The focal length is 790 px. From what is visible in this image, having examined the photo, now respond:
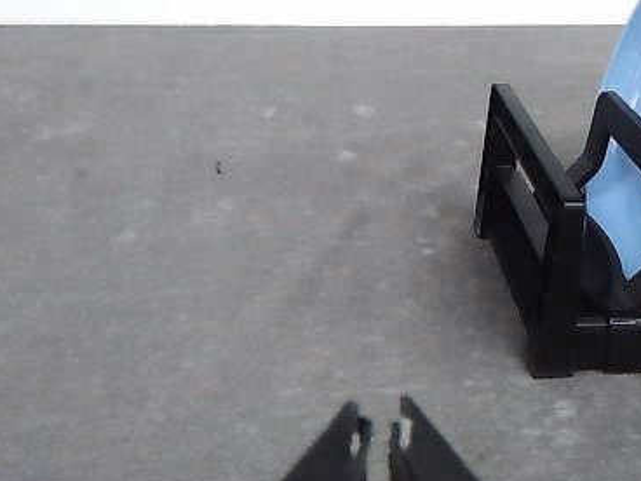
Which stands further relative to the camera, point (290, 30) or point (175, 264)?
point (290, 30)

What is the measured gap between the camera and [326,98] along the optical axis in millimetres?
563

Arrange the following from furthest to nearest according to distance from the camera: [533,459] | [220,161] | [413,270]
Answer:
[220,161], [413,270], [533,459]

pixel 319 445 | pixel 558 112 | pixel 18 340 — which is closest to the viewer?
pixel 319 445

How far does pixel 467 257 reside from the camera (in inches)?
15.16

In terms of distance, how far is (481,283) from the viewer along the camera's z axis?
367mm

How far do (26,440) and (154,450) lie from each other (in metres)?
0.045

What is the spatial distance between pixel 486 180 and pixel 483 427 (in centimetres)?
14.8

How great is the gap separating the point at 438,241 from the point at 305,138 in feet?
0.471

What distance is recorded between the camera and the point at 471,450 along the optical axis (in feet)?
0.912

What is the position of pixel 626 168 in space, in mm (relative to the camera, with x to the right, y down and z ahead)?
(150, -36, 379)

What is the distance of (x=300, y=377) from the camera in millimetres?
312

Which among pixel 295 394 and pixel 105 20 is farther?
pixel 105 20

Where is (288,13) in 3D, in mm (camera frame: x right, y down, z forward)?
(-29, -204, 715)

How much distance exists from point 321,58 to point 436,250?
295 mm

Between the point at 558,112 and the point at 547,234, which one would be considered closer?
the point at 547,234

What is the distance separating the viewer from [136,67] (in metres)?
0.617

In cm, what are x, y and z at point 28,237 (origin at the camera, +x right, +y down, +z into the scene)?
(-14.3, -0.1, 40.5)

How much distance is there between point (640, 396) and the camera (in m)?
0.300

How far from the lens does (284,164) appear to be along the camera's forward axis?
47.3cm

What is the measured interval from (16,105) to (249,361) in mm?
324

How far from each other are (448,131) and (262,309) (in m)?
0.221

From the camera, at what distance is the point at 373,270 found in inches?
14.76
